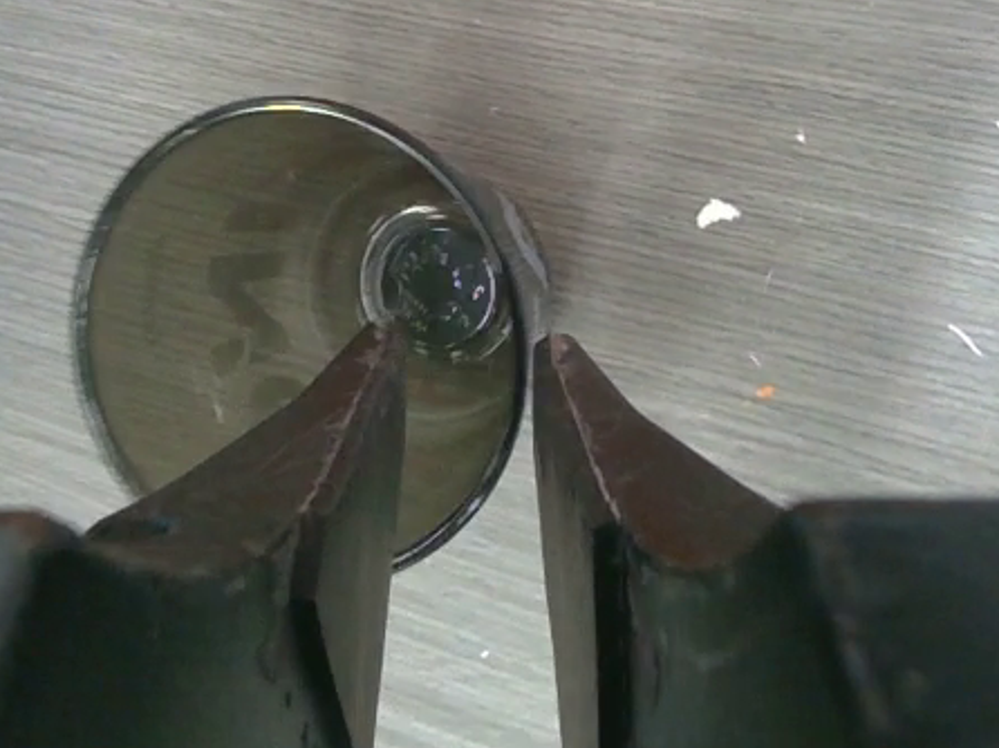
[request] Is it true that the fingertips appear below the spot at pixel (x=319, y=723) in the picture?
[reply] No.
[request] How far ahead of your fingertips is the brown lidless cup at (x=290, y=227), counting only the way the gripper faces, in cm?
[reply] 5.5 centimetres.
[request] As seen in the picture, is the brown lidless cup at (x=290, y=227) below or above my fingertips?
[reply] Above.
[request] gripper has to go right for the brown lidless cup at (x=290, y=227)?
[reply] No.
